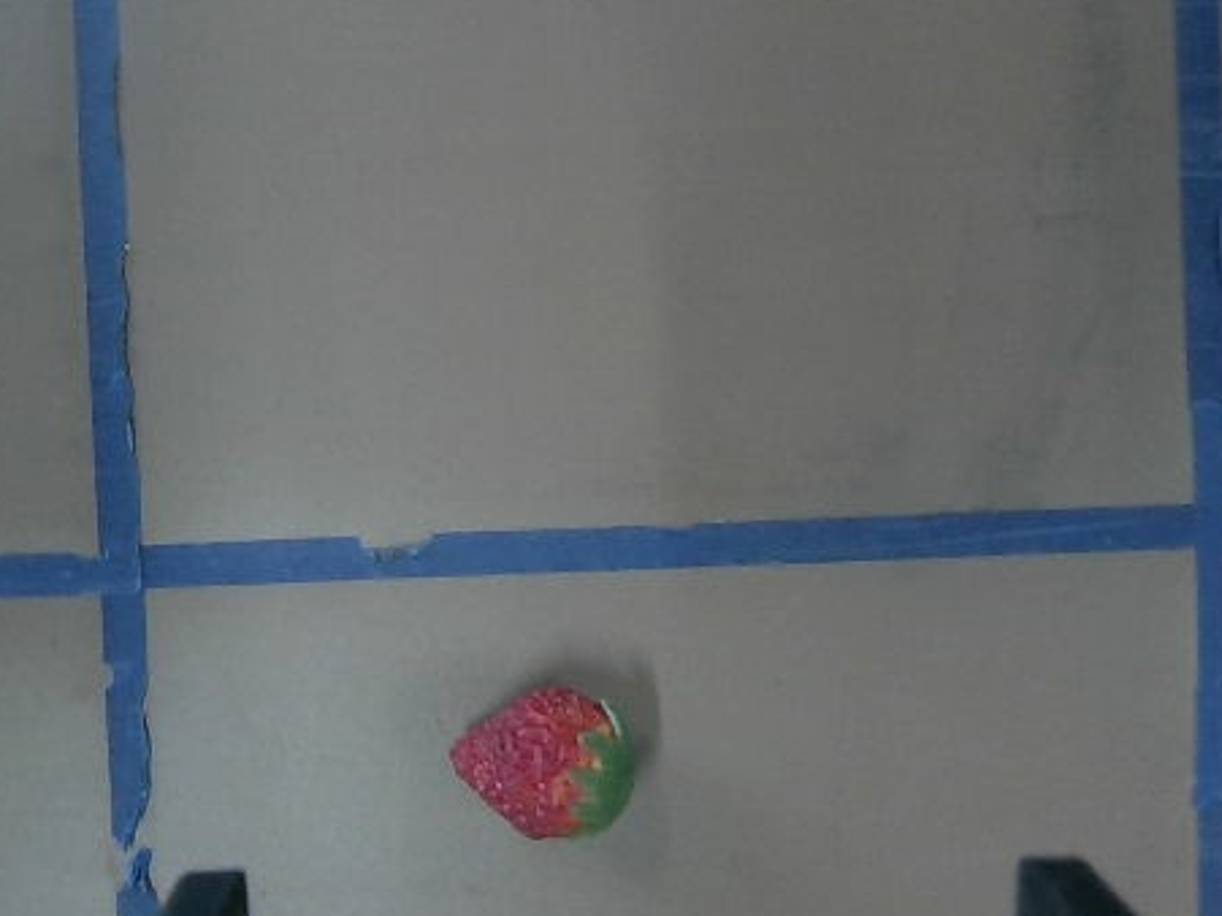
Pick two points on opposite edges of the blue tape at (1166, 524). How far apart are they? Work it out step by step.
Actual size: about 23.1 cm
Edge pixels: (144, 567), (1190, 527)
Size in the image = sqrt((1190 - 144)^2 + (567 - 527)^2) = 1047 px
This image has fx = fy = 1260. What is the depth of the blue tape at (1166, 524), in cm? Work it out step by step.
Distance from the camera = focal length * actual size / size in the image = 1260 * 23.1 / 1047 = 27.8 cm
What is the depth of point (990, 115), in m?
0.273
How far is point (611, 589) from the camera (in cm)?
27.9
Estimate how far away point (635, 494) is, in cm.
27.8
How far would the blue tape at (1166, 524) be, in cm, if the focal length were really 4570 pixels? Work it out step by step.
Distance from the camera = focal length * actual size / size in the image = 4570 * 23.1 / 1047 = 100.8 cm
